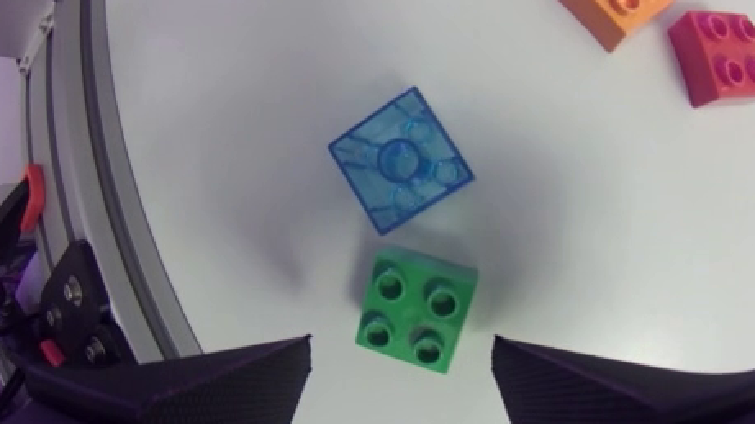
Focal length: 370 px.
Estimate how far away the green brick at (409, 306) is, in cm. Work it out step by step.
Actual span ≈ 3.1 cm
Opposite edges: (366, 293), (463, 323)
Apparent span = √((463 − 366)² + (323 − 293)²) = 102 px
Depth = focal length × actual span / apparent span = 370 × 3.1 / 102 = 11.2 cm
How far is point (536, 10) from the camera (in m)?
0.106
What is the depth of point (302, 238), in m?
0.137
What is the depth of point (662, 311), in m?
0.111
